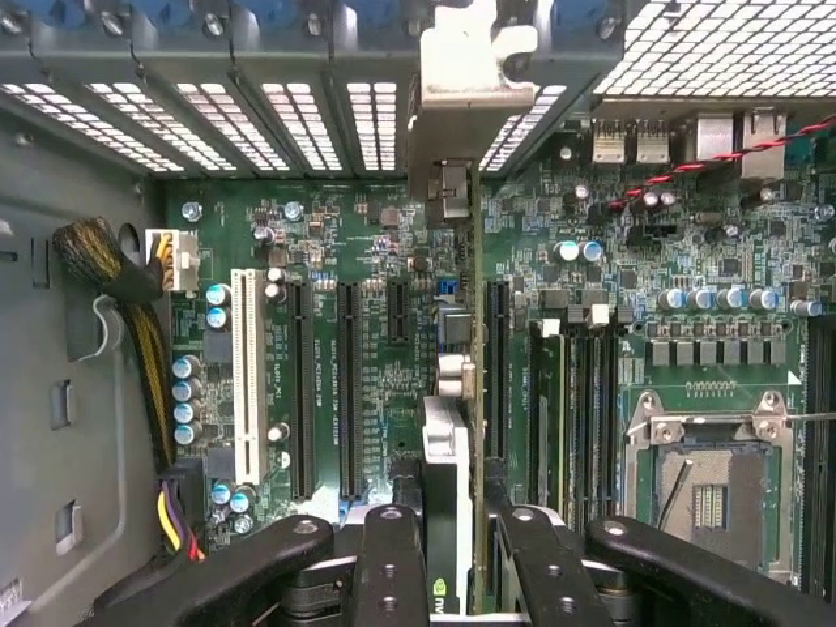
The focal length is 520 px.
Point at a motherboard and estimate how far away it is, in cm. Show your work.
Location: (648, 365)
Edge pixels: (180, 379), (810, 363)
Size in the image = √((810 - 180)² + (379 - 363)²) = 630 px
Real size ≈ 27.3 cm
Depth = focal length · real size / size in the image = 520 · 27.3 / 630 = 22.5 cm
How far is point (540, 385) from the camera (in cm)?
21.2
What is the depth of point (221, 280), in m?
0.214
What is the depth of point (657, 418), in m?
0.221
